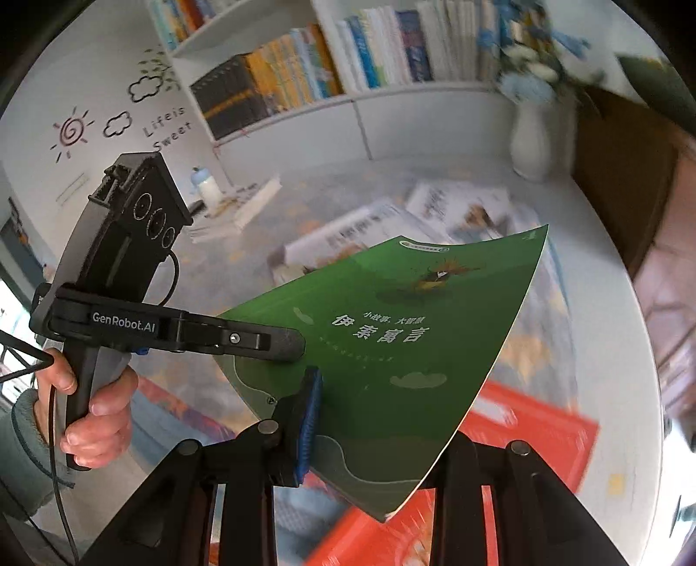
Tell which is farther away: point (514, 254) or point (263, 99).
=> point (263, 99)
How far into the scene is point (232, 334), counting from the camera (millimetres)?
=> 116 mm
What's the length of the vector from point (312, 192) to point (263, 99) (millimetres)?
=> 375 mm
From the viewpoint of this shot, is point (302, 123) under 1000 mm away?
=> yes
